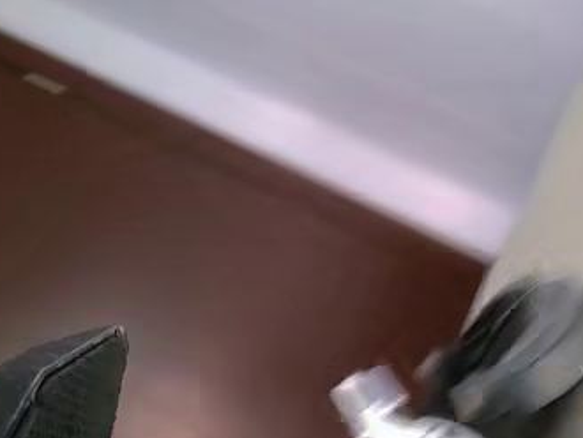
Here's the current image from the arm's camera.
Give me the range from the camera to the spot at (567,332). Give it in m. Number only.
0.387

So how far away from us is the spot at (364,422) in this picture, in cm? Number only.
38.5

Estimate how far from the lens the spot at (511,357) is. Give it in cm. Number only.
38.7

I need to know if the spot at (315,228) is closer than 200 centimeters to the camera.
Yes

